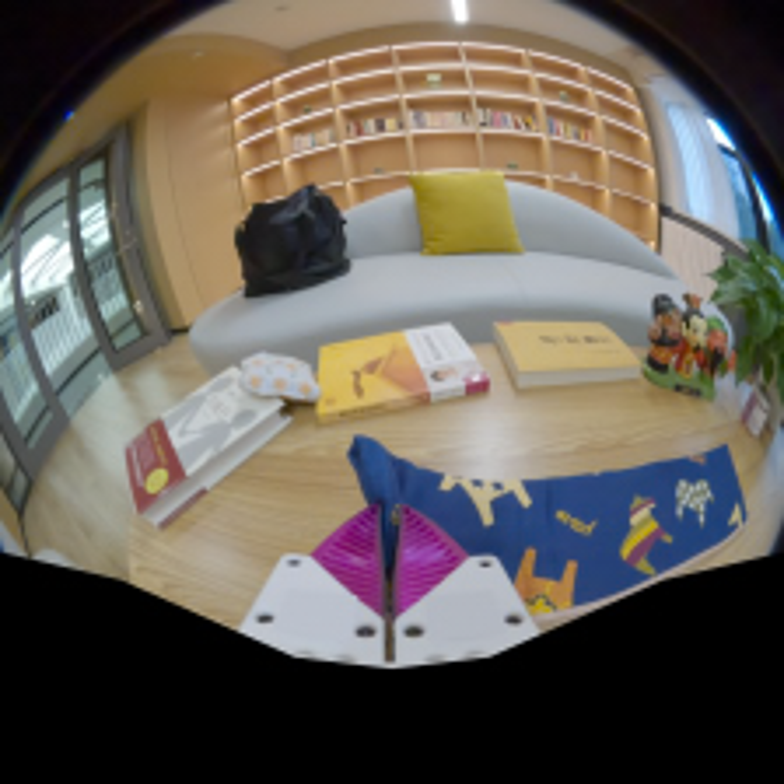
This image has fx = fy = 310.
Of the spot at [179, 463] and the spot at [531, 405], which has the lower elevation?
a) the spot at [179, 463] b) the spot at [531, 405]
b
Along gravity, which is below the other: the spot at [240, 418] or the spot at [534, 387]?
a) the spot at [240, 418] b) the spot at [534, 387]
b
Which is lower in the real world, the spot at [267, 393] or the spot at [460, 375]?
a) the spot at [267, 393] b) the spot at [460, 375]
b
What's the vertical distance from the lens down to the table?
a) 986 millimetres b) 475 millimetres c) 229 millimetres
c
